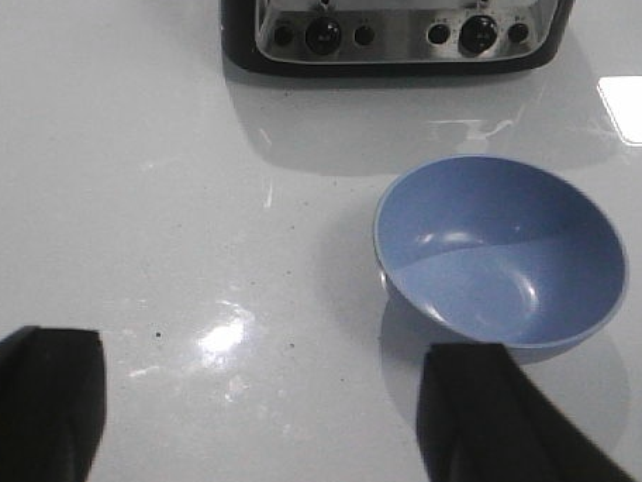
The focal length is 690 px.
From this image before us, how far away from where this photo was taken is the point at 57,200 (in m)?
0.453

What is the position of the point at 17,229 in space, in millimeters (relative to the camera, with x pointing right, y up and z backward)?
(-196, 8, -435)

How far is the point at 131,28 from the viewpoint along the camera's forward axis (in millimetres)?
578

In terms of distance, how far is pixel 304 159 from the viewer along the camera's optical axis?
0.489 m

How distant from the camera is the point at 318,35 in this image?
1.649 feet

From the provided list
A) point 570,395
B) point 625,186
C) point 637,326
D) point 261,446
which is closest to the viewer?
point 261,446

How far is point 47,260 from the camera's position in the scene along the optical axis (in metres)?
0.422

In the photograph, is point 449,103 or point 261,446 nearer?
point 261,446

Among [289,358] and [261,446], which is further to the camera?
[289,358]

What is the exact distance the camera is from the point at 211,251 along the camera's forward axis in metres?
0.433

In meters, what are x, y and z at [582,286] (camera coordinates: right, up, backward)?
(0.143, -0.025, -0.394)

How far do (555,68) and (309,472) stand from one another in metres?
0.388

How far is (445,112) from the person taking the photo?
0.530m

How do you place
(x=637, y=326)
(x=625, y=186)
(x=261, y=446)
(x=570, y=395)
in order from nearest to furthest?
(x=261, y=446) → (x=570, y=395) → (x=637, y=326) → (x=625, y=186)

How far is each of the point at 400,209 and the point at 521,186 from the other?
2.98 inches

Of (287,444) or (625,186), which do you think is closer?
(287,444)

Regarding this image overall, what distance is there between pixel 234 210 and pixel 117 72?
176 millimetres

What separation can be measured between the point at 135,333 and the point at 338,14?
26.8cm

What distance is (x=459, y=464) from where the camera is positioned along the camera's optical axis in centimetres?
9.1

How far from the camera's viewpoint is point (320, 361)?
391 millimetres

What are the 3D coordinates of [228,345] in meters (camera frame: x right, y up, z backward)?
(-0.053, -0.060, -0.392)

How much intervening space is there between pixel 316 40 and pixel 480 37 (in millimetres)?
120

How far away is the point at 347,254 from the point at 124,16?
1.033ft
